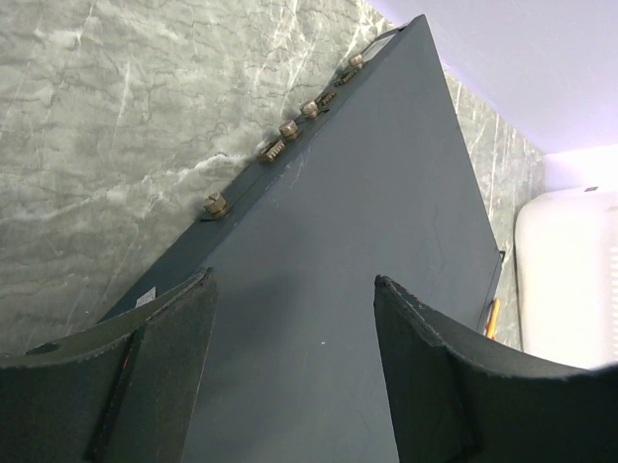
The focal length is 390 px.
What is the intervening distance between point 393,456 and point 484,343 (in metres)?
0.22

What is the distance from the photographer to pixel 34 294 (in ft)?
0.49

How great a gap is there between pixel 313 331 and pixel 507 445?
5.83 inches

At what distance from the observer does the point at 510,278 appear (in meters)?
0.62

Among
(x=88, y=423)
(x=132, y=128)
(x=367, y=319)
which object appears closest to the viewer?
(x=88, y=423)

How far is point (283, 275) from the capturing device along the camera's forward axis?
185mm

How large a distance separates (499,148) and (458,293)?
0.34 metres

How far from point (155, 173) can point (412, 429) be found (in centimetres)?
15.5

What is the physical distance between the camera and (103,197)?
168 mm

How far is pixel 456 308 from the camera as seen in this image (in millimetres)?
340

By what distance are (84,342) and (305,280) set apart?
12.5 centimetres

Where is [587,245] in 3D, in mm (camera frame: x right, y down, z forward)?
(398, 21, 547)

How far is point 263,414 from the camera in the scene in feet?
0.57

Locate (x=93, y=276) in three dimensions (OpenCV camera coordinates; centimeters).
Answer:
(-9.2, 1.9, 16.4)

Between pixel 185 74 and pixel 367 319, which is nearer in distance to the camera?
pixel 185 74

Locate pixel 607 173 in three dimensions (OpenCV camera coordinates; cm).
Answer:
(60.8, -11.8, 78.1)

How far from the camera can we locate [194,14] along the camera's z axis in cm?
20.3

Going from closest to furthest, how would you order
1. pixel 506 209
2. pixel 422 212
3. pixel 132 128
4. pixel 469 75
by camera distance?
pixel 132 128, pixel 422 212, pixel 469 75, pixel 506 209

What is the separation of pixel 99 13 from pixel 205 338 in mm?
147

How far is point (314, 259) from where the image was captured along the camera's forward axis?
7.95 inches

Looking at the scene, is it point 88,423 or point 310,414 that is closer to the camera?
point 88,423

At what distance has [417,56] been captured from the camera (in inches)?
11.51

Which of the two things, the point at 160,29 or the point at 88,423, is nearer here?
the point at 88,423
